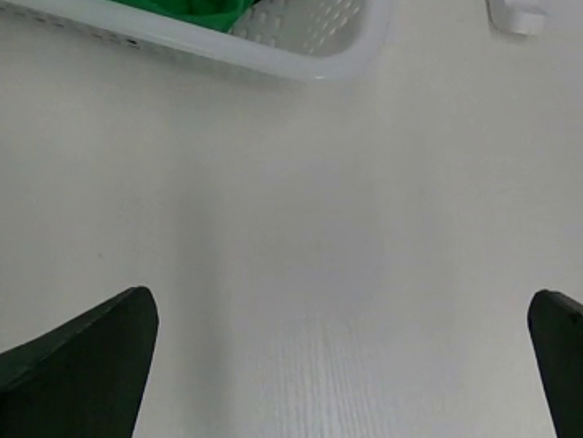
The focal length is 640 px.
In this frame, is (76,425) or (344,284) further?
(344,284)

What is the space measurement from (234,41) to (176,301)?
0.492ft

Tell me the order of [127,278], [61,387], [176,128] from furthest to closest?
[176,128]
[127,278]
[61,387]

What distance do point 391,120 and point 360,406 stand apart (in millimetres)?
181

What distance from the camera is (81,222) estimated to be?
368mm

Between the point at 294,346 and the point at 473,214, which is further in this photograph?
the point at 473,214

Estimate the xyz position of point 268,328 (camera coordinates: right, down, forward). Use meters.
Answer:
(-0.012, 0.063, 0.372)

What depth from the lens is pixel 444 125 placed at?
0.420m

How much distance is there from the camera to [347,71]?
0.306 meters

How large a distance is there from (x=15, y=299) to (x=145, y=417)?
0.305 ft

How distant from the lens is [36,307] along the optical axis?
1.163 ft

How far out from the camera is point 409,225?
0.400 metres

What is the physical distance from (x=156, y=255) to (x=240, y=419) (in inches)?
4.06

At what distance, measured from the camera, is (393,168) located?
1.336 feet

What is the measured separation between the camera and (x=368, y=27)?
312 mm

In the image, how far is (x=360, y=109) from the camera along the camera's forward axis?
1.353 feet

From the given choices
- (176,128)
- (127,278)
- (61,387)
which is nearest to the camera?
(61,387)

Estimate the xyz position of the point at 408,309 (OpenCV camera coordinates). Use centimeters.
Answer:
(7.2, 5.5, 38.8)

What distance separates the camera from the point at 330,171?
1.312 ft

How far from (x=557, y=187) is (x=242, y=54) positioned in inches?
9.76

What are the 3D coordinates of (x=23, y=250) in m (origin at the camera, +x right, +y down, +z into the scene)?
(-0.143, 0.017, 0.360)

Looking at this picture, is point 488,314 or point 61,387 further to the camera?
point 488,314

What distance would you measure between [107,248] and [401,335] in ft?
0.583
